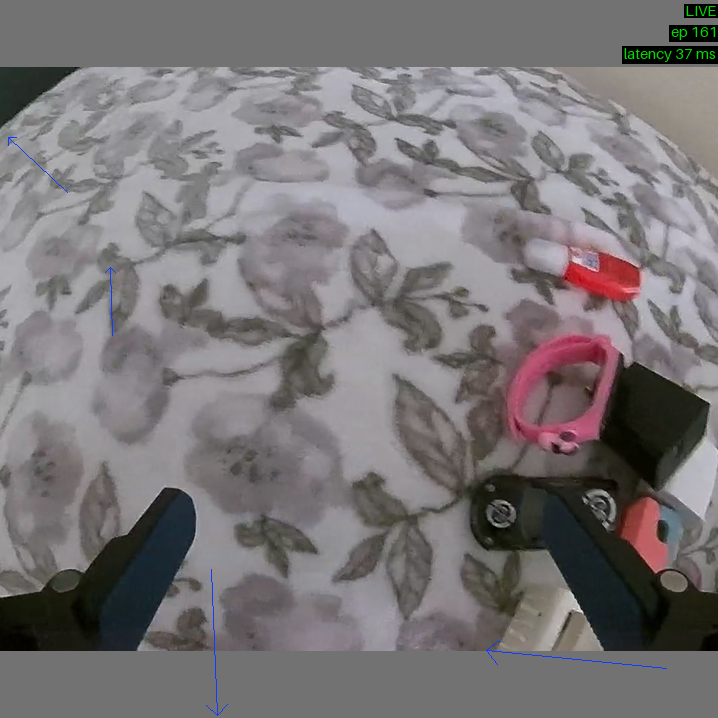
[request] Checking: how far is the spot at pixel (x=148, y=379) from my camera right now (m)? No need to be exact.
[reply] Roughly 0.19 m
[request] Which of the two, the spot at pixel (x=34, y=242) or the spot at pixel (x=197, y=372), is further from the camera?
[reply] The spot at pixel (x=34, y=242)
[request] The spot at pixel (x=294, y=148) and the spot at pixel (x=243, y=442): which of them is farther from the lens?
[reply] The spot at pixel (x=294, y=148)
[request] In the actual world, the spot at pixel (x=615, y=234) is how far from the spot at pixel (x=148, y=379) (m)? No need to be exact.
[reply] Roughly 0.30 m
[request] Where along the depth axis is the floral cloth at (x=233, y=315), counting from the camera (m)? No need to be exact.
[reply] Roughly 0.21 m
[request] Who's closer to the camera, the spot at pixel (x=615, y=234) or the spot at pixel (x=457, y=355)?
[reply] The spot at pixel (x=457, y=355)
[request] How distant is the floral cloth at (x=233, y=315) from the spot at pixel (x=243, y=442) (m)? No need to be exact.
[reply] Roughly 0.07 m
